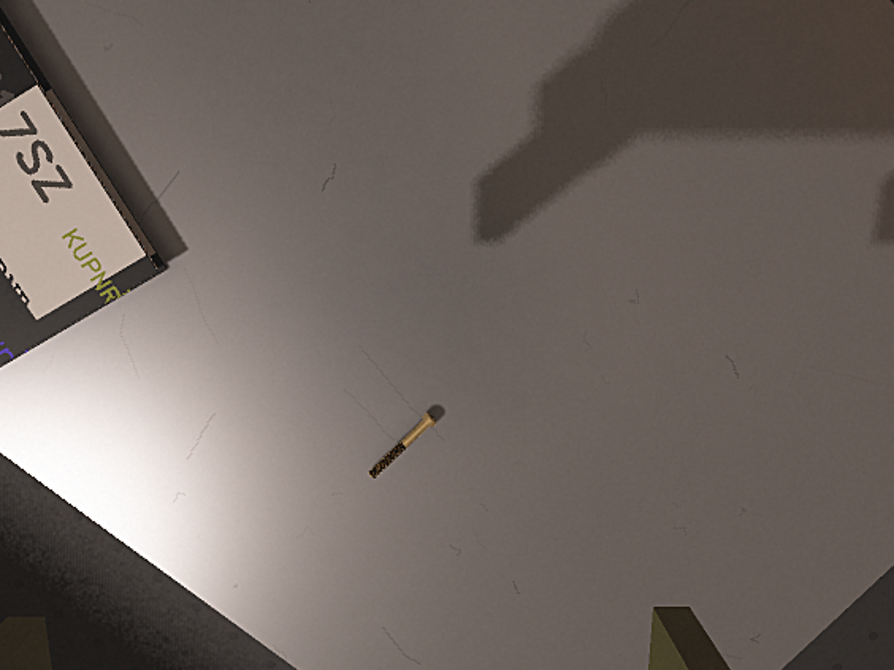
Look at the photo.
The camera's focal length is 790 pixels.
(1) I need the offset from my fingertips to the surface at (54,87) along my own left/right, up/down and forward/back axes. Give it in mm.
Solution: left by 86 mm, up by 100 mm, forward by 113 mm
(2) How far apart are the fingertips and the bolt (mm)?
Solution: 107 mm
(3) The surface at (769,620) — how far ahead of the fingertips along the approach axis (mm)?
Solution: 108 mm
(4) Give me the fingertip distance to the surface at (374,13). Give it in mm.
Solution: 164 mm
